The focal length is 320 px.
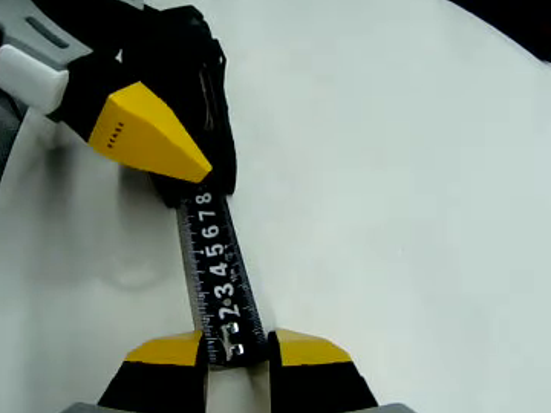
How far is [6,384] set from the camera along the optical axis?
0.331 ft

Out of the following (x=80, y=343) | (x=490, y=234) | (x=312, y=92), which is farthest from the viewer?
(x=312, y=92)

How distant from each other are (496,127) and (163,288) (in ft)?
0.83

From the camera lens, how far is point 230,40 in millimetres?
271

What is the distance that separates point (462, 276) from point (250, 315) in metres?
0.11

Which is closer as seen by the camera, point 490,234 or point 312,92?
point 490,234

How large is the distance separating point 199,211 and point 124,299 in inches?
2.19

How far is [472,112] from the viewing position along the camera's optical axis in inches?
8.48

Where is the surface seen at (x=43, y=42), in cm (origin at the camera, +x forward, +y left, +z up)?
(8.9, 8.7, 6.2)

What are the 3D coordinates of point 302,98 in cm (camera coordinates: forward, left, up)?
(21.8, -2.0, 7.5)

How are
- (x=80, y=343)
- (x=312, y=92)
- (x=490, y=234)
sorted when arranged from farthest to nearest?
1. (x=312, y=92)
2. (x=490, y=234)
3. (x=80, y=343)

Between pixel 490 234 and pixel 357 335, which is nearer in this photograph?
pixel 357 335

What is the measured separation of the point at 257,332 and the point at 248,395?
28mm

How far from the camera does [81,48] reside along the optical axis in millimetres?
102

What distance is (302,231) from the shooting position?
15.8cm

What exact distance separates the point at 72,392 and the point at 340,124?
211 millimetres

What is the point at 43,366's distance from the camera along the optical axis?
111 millimetres

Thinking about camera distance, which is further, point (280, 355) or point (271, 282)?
point (271, 282)

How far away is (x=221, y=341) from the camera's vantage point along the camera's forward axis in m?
0.12

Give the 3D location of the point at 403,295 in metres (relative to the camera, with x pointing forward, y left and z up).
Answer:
(0.139, -0.060, -0.041)

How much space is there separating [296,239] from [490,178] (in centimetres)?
13.7

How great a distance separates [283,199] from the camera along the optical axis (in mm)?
169

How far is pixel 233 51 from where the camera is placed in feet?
0.85
